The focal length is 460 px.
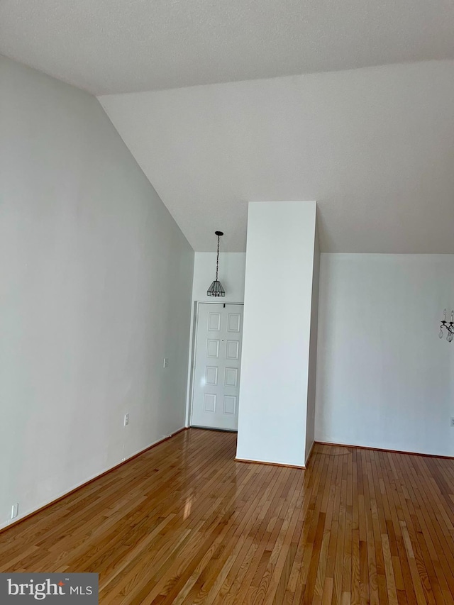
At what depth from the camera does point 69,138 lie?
3.69 metres

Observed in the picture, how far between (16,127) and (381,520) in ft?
12.9

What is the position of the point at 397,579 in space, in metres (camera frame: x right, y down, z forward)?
(1.00, 1.62, 2.68)

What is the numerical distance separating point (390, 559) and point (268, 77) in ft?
12.1

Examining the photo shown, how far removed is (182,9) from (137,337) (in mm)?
3182

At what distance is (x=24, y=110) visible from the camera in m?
3.18

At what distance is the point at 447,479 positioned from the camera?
4.84 metres

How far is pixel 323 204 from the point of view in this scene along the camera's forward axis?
5164 millimetres

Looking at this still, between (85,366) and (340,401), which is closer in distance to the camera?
(85,366)

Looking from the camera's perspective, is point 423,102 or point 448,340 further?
point 448,340

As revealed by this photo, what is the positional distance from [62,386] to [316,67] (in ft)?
10.5

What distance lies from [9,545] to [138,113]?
143 inches

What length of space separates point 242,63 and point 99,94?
53.9 inches

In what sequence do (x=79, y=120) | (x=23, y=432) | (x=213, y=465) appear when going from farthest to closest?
1. (x=213, y=465)
2. (x=79, y=120)
3. (x=23, y=432)

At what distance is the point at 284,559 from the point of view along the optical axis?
9.37 ft

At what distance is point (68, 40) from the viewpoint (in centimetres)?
296

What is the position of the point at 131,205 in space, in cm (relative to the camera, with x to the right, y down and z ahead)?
(-99, -101, 475)

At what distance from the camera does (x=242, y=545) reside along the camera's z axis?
3021 millimetres

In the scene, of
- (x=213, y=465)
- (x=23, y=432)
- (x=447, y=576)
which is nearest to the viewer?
(x=447, y=576)

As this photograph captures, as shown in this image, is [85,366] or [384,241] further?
[384,241]

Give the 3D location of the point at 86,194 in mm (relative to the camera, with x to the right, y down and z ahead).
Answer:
(-1210, -927, 3932)

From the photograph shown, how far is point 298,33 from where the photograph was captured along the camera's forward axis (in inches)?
117

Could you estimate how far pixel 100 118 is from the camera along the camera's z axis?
4.17m
